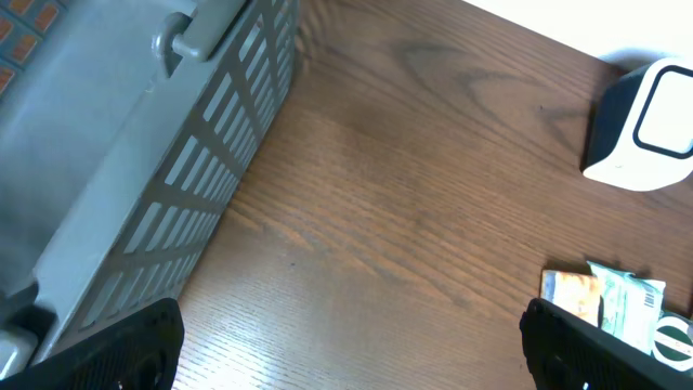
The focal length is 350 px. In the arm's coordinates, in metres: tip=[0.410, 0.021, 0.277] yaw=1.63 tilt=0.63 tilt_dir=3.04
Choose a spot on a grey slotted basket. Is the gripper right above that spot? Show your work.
Grey slotted basket: at (153, 255)
Spot straight below the gripper: (315, 271)
Offset right in the picture ≈ -0.097 m
Offset up in the picture ≈ 0.016 m
Picture right, in the arm's axes = (cos(yaw), sin(yaw)) = (cos(1.63), sin(1.63)) = (-0.059, 0.998)
Picture up, in the arm's axes = (-sin(yaw), cos(yaw)) = (-0.998, -0.059)
Move = offset right × picture right + offset up × picture up = -0.097 × (-0.059, 0.998) + 0.016 × (-0.998, -0.059) = (-0.010, -0.098) m
Target = tip + move = (0.410, 0.021) + (-0.010, -0.098) = (0.400, -0.077) m
Distance to move = √((-0.010)² + (-0.098)²) = 0.099 m
Lined up (within 0.02 m)? 0.099 ≥ 0.02, so no
